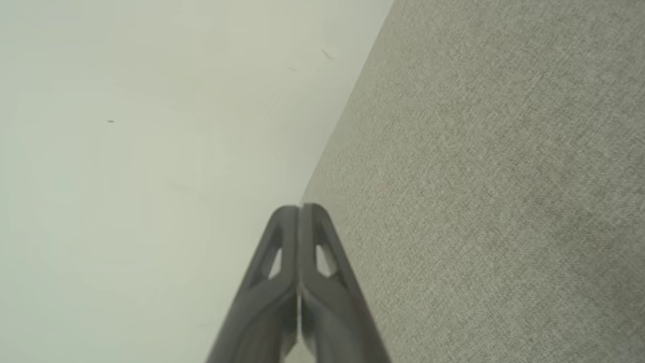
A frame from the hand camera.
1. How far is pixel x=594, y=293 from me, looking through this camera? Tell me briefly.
Maybe 16.4 cm.
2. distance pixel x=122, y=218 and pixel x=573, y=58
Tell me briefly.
Approximately 63.0 cm.
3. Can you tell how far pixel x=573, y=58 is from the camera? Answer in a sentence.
I'd estimate 21.0 cm.
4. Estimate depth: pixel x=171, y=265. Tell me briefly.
72.1 cm from the camera.
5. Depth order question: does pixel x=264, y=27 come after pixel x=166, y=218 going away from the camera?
No
